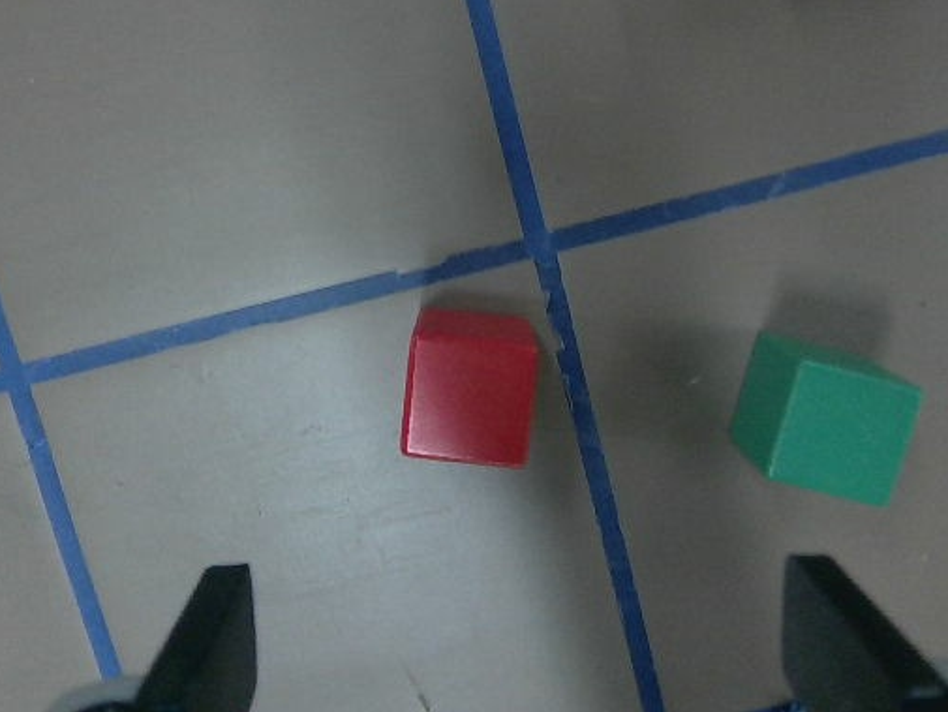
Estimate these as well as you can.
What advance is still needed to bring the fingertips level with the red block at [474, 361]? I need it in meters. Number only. 0.162
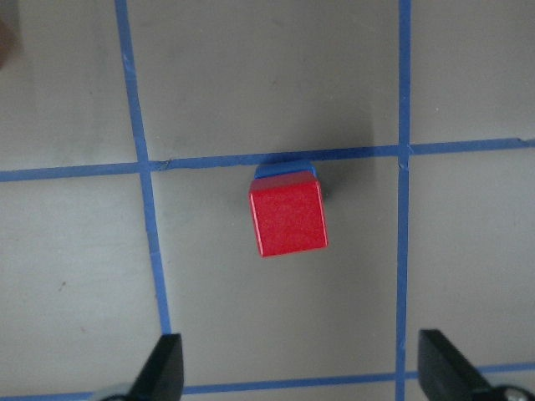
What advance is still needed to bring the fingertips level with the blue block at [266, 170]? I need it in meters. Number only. 0.169
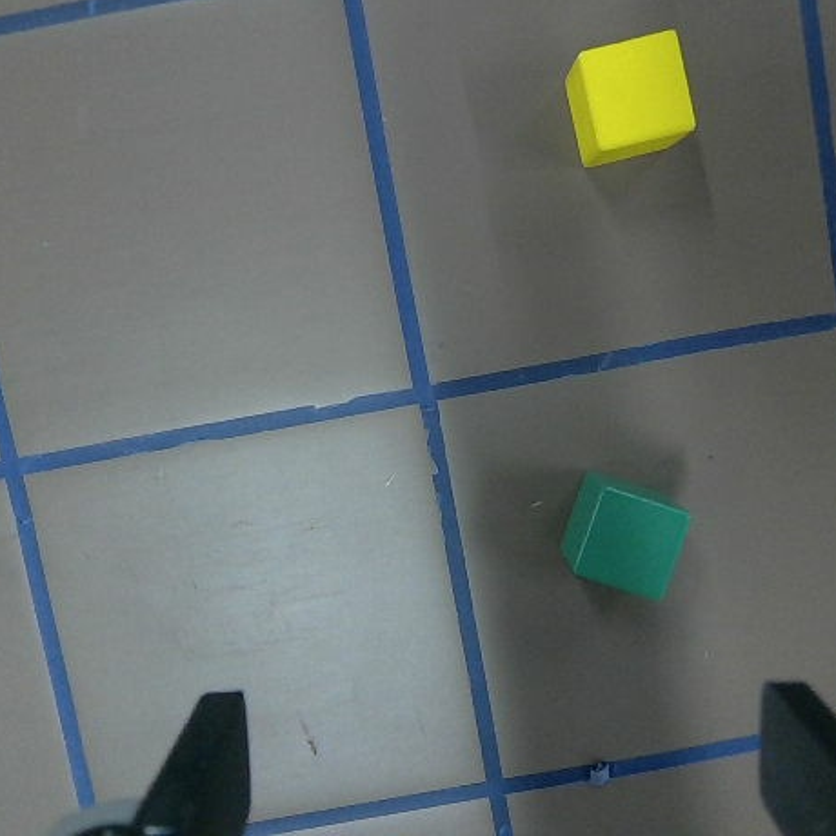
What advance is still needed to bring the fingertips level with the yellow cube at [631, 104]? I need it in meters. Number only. 0.273
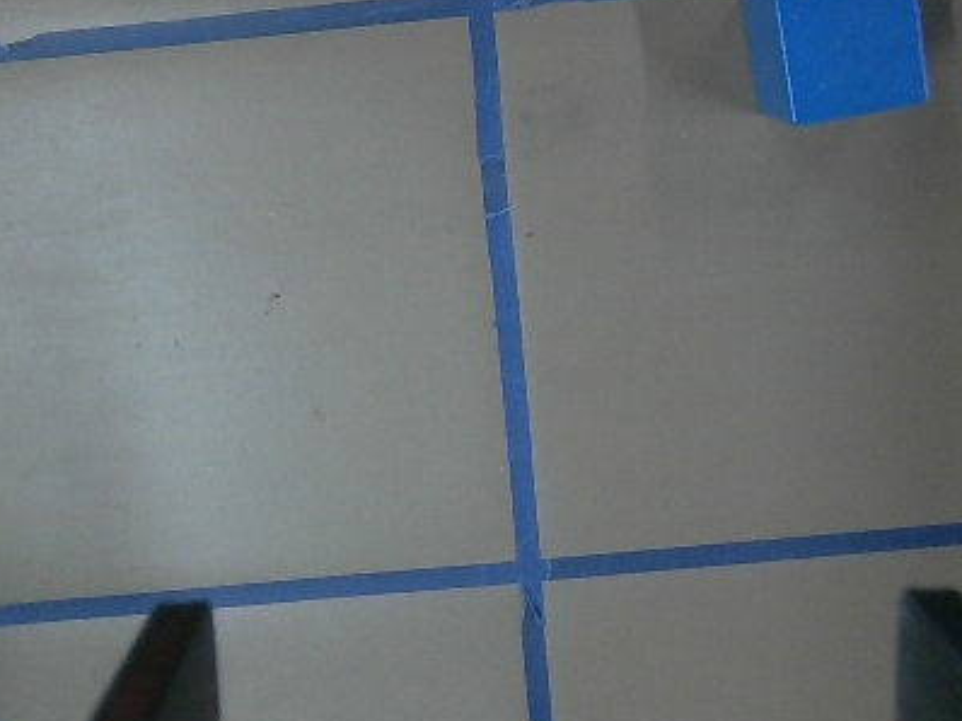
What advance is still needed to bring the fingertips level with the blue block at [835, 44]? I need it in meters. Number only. 0.238
